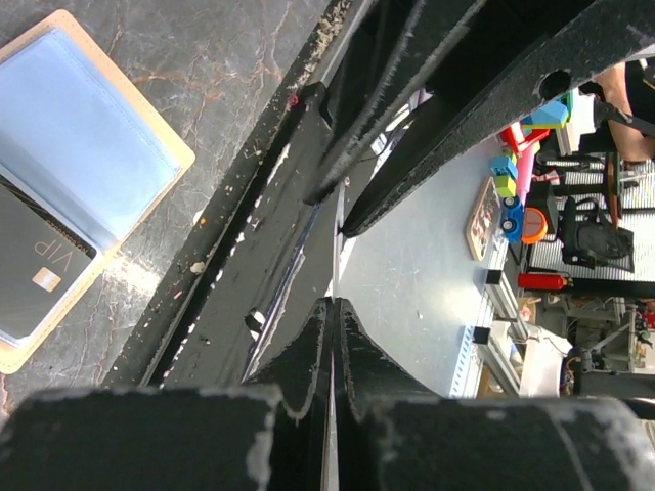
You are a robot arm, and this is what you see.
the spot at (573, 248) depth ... 3602 millimetres
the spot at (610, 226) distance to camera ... 3443 millimetres
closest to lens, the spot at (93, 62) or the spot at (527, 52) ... the spot at (527, 52)
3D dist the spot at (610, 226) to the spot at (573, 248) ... 315 millimetres
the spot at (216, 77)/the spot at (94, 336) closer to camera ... the spot at (94, 336)
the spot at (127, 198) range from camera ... 254 millimetres
